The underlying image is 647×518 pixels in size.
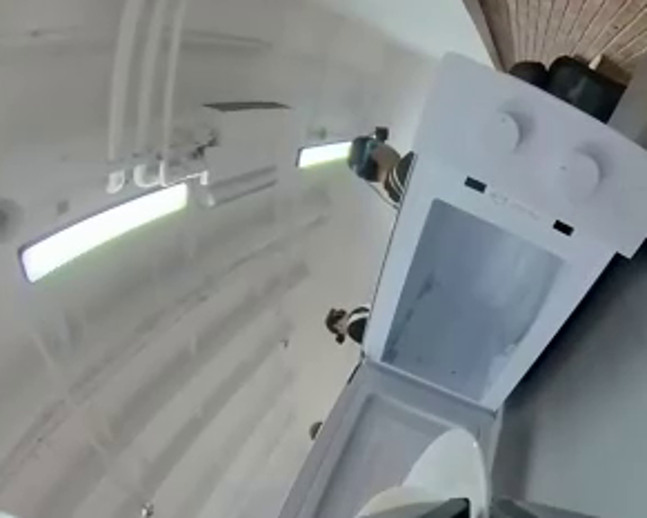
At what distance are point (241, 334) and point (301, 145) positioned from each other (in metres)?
2.764

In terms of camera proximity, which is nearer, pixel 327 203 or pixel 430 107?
pixel 430 107

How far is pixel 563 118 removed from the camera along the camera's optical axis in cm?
22.2

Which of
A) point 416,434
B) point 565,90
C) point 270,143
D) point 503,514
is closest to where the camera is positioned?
point 503,514

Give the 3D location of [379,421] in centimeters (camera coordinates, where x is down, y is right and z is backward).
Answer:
(22.8, 6.6, -44.4)

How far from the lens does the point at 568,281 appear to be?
30.5 cm

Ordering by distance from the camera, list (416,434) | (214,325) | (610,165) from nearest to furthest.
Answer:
(610,165), (416,434), (214,325)

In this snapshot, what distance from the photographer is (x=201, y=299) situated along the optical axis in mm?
4046

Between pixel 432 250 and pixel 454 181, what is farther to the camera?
pixel 432 250

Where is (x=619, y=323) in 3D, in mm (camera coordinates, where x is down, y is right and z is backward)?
(50, 269, -225)

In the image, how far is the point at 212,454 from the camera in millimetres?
4945

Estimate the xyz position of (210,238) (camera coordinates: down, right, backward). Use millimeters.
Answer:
(-232, -1236, -4001)

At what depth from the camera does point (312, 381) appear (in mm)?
6112

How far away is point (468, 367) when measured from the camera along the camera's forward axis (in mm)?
501

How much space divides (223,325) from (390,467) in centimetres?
464.8

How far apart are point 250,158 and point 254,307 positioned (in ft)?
9.154

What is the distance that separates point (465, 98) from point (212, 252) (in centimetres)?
406.9

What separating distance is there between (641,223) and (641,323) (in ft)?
0.317

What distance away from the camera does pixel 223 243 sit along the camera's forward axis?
4.223m

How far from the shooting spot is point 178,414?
14.123ft

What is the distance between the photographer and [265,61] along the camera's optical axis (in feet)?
10.138

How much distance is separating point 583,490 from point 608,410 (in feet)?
0.237

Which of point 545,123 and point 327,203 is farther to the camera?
point 327,203
